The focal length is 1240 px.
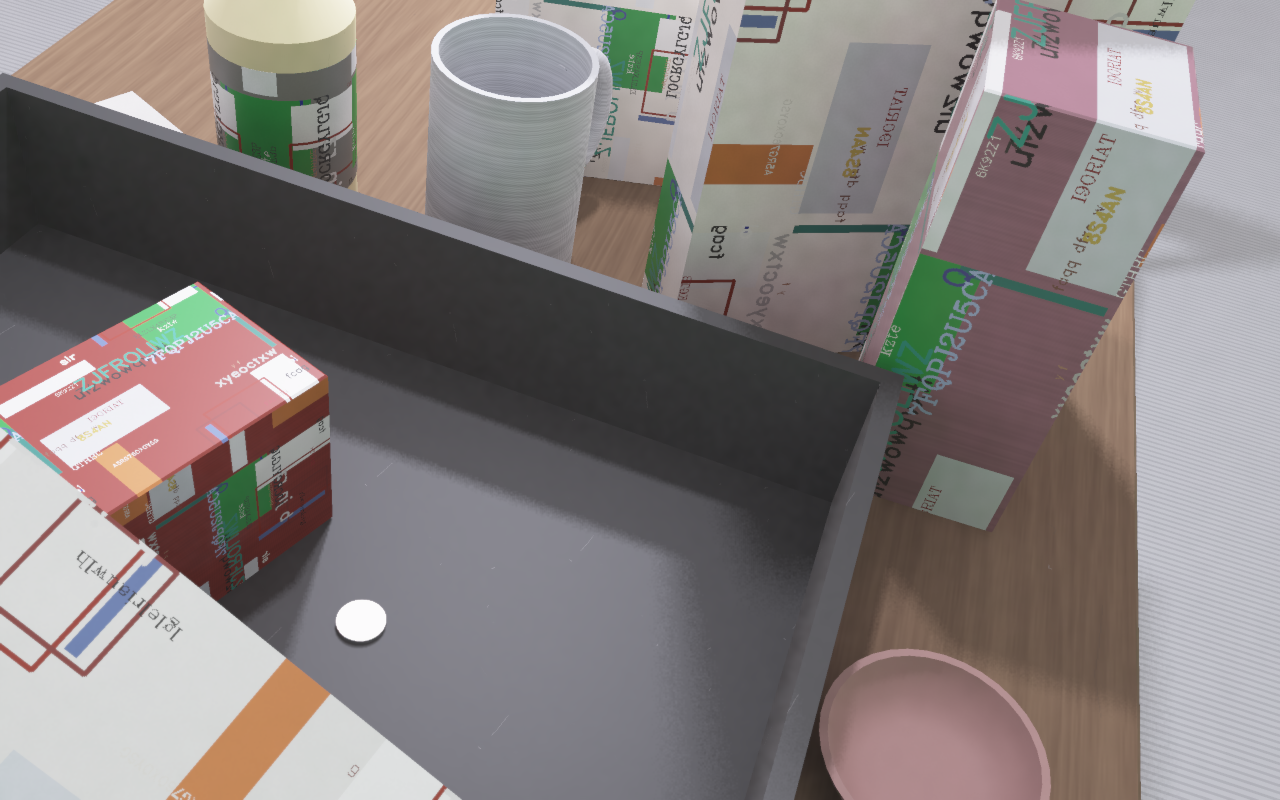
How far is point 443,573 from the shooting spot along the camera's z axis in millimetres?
470

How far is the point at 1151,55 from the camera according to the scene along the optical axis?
0.438m

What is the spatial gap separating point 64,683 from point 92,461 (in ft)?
0.468

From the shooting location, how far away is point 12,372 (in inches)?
19.98

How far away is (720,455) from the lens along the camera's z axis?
53.0cm

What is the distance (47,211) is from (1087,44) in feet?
1.472

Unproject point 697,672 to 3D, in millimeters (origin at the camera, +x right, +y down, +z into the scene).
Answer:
(21, 100, 457)

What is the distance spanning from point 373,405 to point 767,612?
18.6 centimetres

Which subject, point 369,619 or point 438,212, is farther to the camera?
point 438,212

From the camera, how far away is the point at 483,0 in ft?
2.591

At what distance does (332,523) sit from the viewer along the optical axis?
47.9 centimetres

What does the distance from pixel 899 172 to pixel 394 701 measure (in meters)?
0.296

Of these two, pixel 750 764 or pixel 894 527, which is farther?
pixel 894 527

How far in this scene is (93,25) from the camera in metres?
0.701

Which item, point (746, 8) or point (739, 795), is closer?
point (739, 795)

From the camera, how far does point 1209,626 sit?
1467 millimetres

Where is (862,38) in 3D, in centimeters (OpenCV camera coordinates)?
(8.5, -13.8, 47.4)
